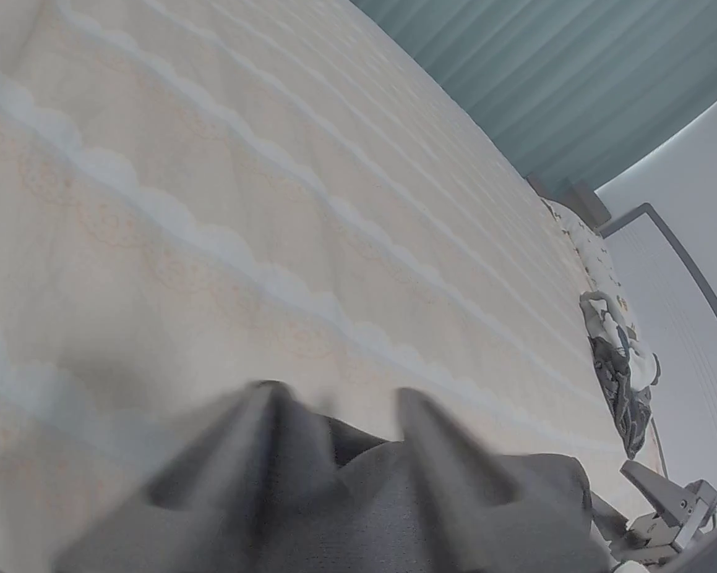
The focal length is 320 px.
How much farther than the spot at pixel x=339, y=117 is the spot at pixel x=570, y=52 from the camera, in millimetres?
Answer:
Roughly 813 millimeters
Which is at less depth: the spot at pixel x=562, y=269 or the spot at pixel x=112, y=115?
Answer:
The spot at pixel x=112, y=115
From where this photo was taken, how far away is the spot at pixel x=490, y=258, in millimetres?
Answer:
Roughly 361 millimeters
